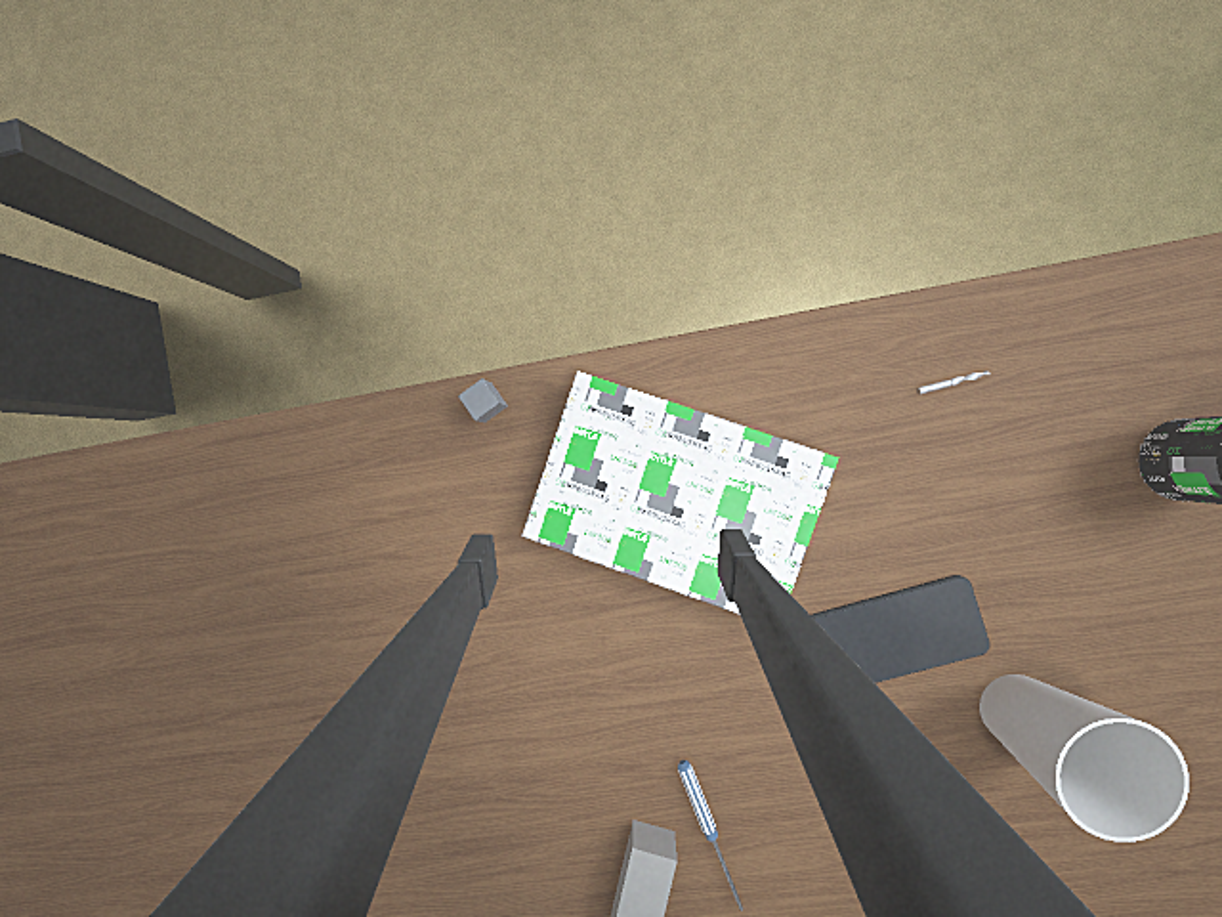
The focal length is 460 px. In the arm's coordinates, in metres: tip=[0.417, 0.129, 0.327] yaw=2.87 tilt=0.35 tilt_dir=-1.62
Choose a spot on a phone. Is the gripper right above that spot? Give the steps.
Phone: at (909, 629)
Where the gripper would land: (629, 492)
Gap right in the picture ≈ 0.258 m
Gap up in the picture ≈ -0.134 m
Picture right, in the arm's axes = (cos(yaw), sin(yaw)) = (cos(2.87), sin(2.87)) = (-0.963, 0.268)
Picture up, in the arm's axes = (-sin(yaw), cos(yaw)) = (-0.268, -0.963)
Move = gap right · picture right + gap up · picture up = 0.258 · (-0.963, 0.268) + (-0.134) · (-0.268, -0.963) = (-0.213, 0.198) m
Goal = tip + move = (0.417, 0.129) + (-0.213, 0.198) = (0.204, 0.327) m
Distance to move = √((-0.213)² + 0.198²) = 0.291 m
Lined up (within 0.02 m)? 0.291 ≥ 0.02, so no
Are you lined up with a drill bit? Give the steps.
Drill bit: at (949, 383)
Where the gripper would land: (629, 492)
Gap right in the picture ≈ 0.298 m
Gap up in the picture ≈ 0.096 m
Picture right, in the arm's axes = (cos(yaw), sin(yaw)) = (cos(2.87), sin(2.87)) = (-0.963, 0.268)
Picture up, in the arm's axes = (-sin(yaw), cos(yaw)) = (-0.268, -0.963)
Move = gap right · picture right + gap up · picture up = 0.298 · (-0.963, 0.268) + 0.096 · (-0.268, -0.963) = (-0.313, -0.013) m
Goal = tip + move = (0.417, 0.129) + (-0.313, -0.013) = (0.104, 0.116) m
Distance to move = √((-0.313)² + (-0.013)²) = 0.313 m
Lined up (within 0.02 m)? 0.313 ≥ 0.02, so no
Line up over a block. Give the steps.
Block: at (646, 872)
Where the gripper would land: (629, 492)
Gap right in the picture ≈ 0.009 m
Gap up in the picture ≈ -0.349 m
Picture right, in the arm's axes = (cos(yaw), sin(yaw)) = (cos(2.87), sin(2.87)) = (-0.963, 0.268)
Picture up, in the arm's axes = (-sin(yaw), cos(yaw)) = (-0.268, -0.963)
Move = gap right · picture right + gap up · picture up = 0.009 · (-0.963, 0.268) + (-0.349) · (-0.268, -0.963) = (0.085, 0.338) m
Goal = tip + move = (0.417, 0.129) + (0.085, 0.338) = (0.502, 0.467) m
Distance to move = √(0.085² + 0.338²) = 0.349 m
Lined up before the move (within 0.02 m)? 0.349 ≥ 0.02, so no
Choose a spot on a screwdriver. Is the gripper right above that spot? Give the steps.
Screwdriver: at (703, 816)
Where the gripper would land: (629, 492)
Gap right in the picture ≈ 0.064 m
Gap up in the picture ≈ -0.312 m
Picture right, in the arm's axes = (cos(yaw), sin(yaw)) = (cos(2.87), sin(2.87)) = (-0.963, 0.268)
Picture up, in the arm's axes = (-sin(yaw), cos(yaw)) = (-0.268, -0.963)
Move = gap right · picture right + gap up · picture up = 0.064 · (-0.963, 0.268) + (-0.312) · (-0.268, -0.963) = (0.022, 0.318) m
Goal = tip + move = (0.417, 0.129) + (0.022, 0.318) = (0.439, 0.447) m
Distance to move = √(0.022² + 0.318²) = 0.319 m
Lined up (within 0.02 m)? 0.319 ≥ 0.02, so no
